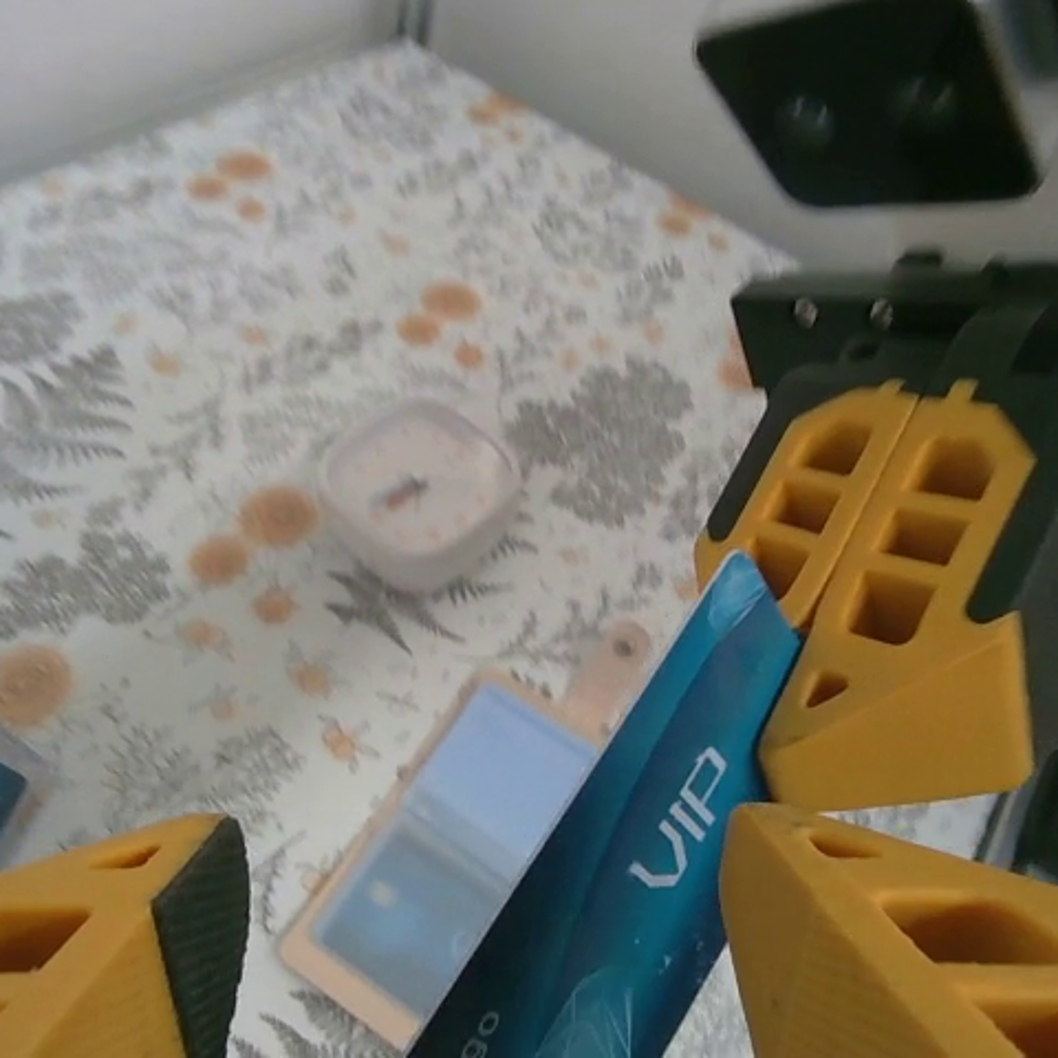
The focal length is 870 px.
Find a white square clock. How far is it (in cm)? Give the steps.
Position in the image: (417, 486)
Endpoints: (358, 428), (484, 555)
Apparent size = √((484 - 358)² + (555 - 428)²) = 179 px
True size ≈ 9.5 cm
Distance from the camera = focal length × true size / apparent size = 870 × 9.5 / 179 = 46.2 cm
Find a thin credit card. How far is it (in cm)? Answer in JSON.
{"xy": [594, 959], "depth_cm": 11.2}
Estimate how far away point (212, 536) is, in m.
0.449
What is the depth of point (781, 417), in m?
0.153
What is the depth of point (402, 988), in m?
0.333
